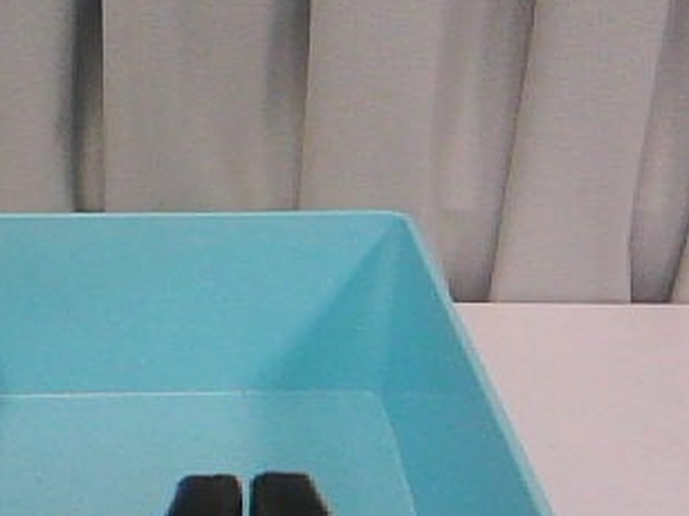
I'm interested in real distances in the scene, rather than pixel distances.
Could you work out the distance between the spot at (467, 454) and the spot at (254, 440)?

Approx. 6.1 in

Could you work out the distance between the spot at (418, 283) and the spot at (34, 395)?

Approx. 8.2 in

Could you work out the distance between the spot at (429, 229) and the spot at (436, 501)?

Approx. 9.9 in

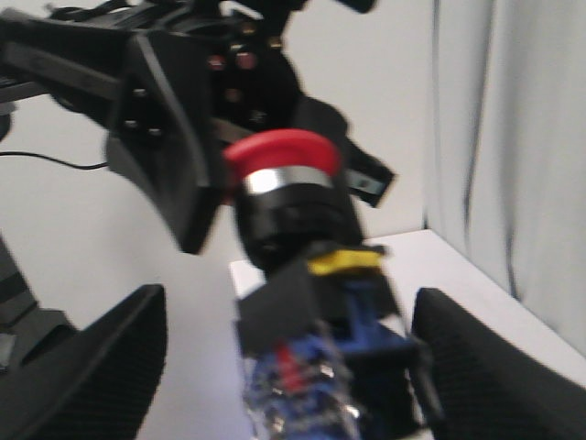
Could you work out the distance between the spot at (399, 286) and the spot at (464, 370)?

Approx. 32.8 in

Could you work out the distance between the spot at (243, 27) and the spot at (15, 78)?

Approx. 3.6 in

Could you work out the distance between the spot at (541, 16) and the spot at (297, 200)?

Approx. 26.2 in

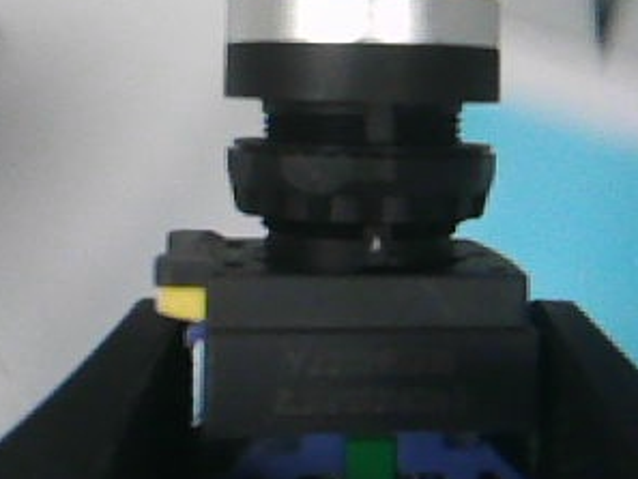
Could you work out the distance between the spot at (435, 151) and the spot at (435, 454)?

Approx. 1.1 in

Could you work out the distance between the spot at (387, 325) and the spot at (437, 67)?

Approx. 1.0 in

Could you work out the distance between the spot at (3, 387) and the spot at (175, 340)?

Approx. 13.7 in

